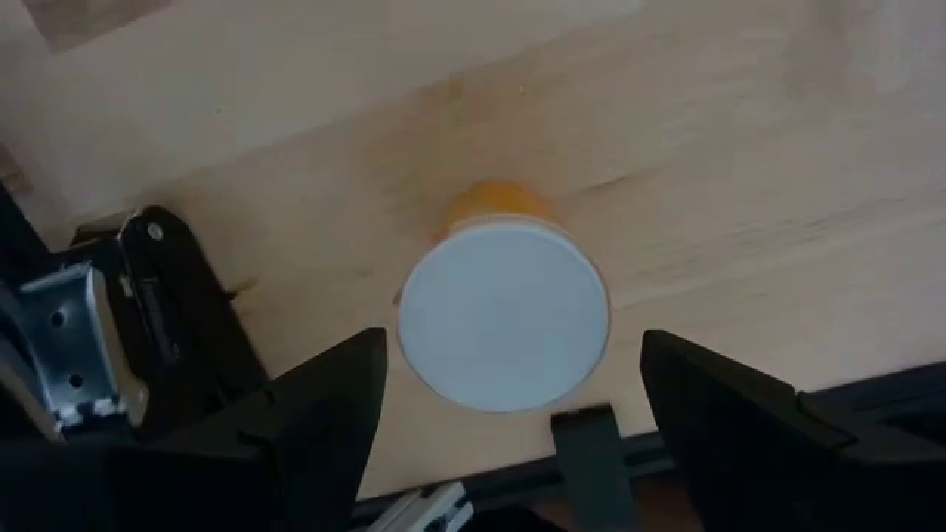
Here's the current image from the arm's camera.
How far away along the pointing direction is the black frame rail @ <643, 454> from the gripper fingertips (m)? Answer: around 0.060 m
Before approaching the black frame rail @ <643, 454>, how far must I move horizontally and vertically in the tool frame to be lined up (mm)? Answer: right: 57 mm, then down: 80 mm
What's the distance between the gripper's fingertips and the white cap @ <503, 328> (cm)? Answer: around 1.7 cm
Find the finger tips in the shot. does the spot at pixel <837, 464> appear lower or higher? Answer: lower
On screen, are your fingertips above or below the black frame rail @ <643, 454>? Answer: above
